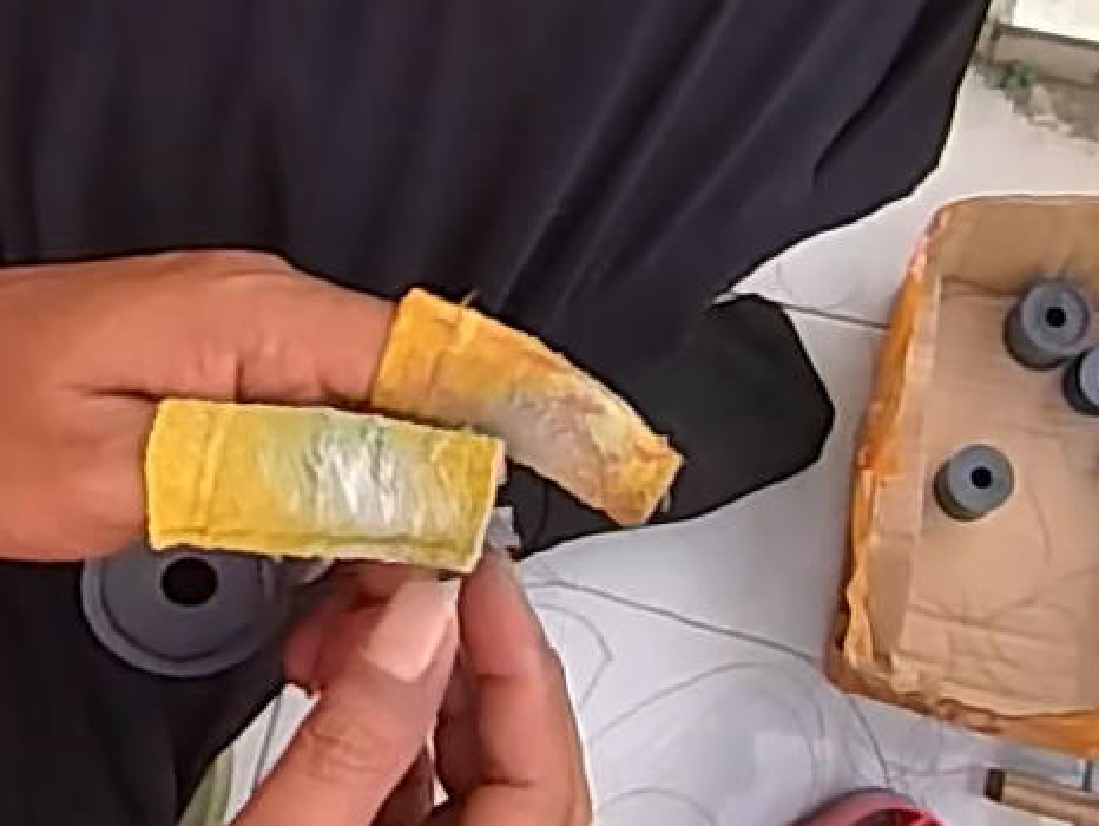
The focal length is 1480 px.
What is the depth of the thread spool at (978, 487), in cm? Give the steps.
Edges: (932, 482), (1014, 482)
True size: about 4.1 cm
Size in pixels = 1014 - 932 = 82 px
Distance = focal length * true size / size in pixels = 1480 * 4.1 / 82 = 74.0 cm
